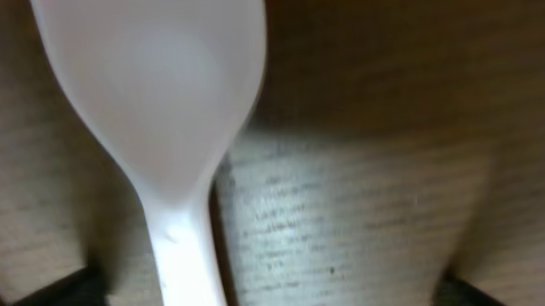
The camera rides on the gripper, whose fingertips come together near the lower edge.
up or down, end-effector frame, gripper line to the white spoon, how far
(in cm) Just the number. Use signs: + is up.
+6.7
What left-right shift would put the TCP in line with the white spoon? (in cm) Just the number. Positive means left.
+1.6
